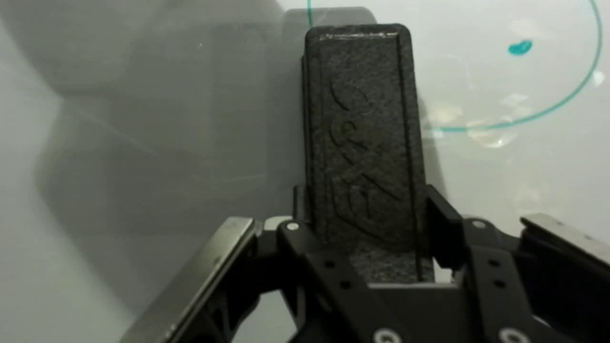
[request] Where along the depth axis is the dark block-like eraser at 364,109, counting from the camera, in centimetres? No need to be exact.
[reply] 15 centimetres.
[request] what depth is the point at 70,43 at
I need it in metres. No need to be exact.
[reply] 0.19 metres.
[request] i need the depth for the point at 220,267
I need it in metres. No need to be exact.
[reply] 0.10 metres.
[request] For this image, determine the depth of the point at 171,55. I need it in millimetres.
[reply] 190 millimetres.
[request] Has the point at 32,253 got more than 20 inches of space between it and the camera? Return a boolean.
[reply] False
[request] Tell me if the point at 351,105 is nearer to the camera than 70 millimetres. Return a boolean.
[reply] False
